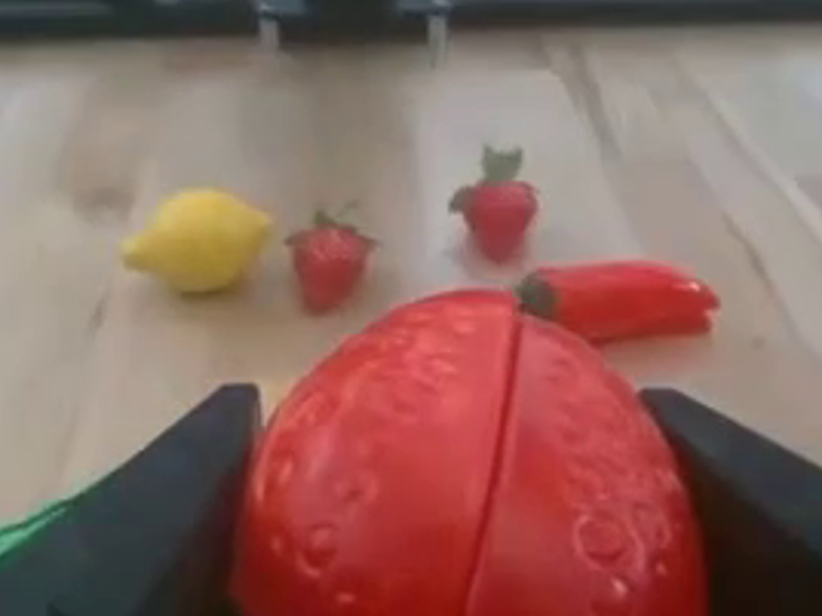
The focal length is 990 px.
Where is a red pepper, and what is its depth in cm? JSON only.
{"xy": [618, 301], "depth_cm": 38.8}
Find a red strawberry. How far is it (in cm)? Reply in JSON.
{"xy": [329, 246], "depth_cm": 41.2}
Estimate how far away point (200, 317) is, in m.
0.42
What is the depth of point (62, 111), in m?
0.58
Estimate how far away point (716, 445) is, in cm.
8.8
